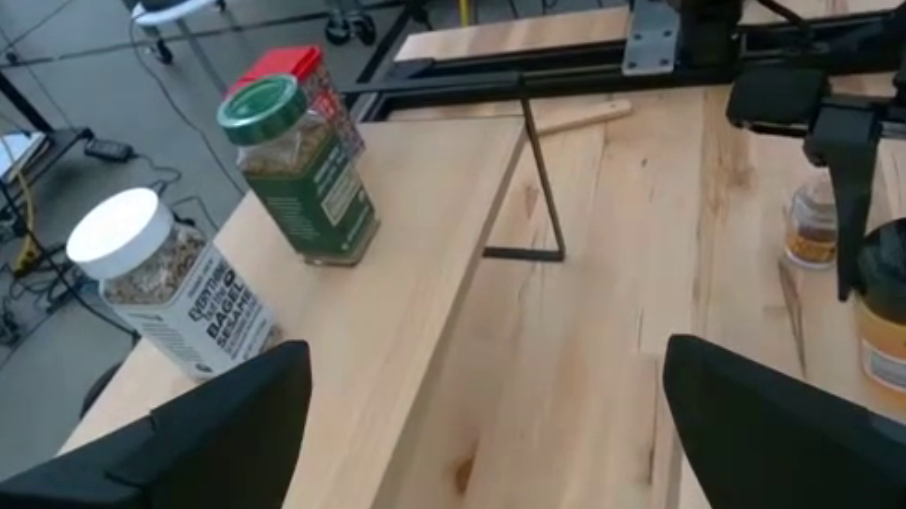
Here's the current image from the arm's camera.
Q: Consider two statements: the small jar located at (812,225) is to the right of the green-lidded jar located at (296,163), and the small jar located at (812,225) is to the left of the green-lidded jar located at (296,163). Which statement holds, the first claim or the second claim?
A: the first claim
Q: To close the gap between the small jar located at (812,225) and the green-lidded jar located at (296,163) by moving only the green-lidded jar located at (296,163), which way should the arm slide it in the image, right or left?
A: right
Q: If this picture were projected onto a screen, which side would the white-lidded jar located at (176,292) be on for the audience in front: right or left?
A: left
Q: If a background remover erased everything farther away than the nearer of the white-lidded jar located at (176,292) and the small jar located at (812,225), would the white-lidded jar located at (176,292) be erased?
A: no
